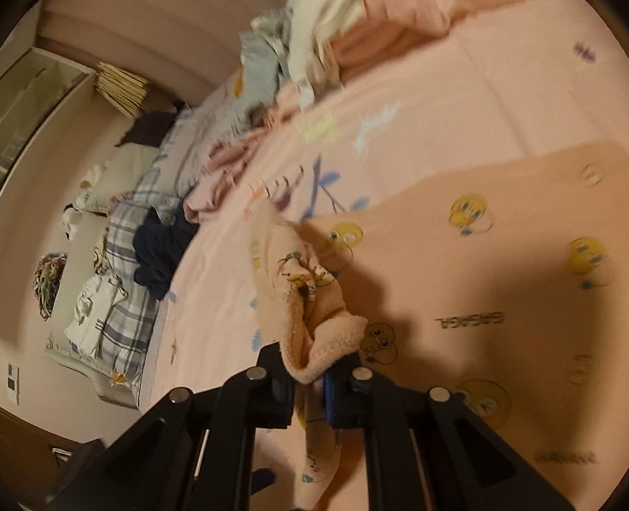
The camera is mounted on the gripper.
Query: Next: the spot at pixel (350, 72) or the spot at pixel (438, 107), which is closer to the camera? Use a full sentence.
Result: Of the spot at pixel (350, 72) and the spot at pixel (438, 107), the shallower in depth is the spot at pixel (438, 107).
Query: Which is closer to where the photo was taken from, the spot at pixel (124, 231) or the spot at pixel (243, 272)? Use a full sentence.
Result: Comparing how far the spot at pixel (124, 231) and the spot at pixel (243, 272) are from the camera, the nearer is the spot at pixel (243, 272).
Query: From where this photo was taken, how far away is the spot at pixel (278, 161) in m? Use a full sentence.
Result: The scene depth at the spot at pixel (278, 161) is 0.373 m.
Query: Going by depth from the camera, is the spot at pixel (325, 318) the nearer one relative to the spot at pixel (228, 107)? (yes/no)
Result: Yes.
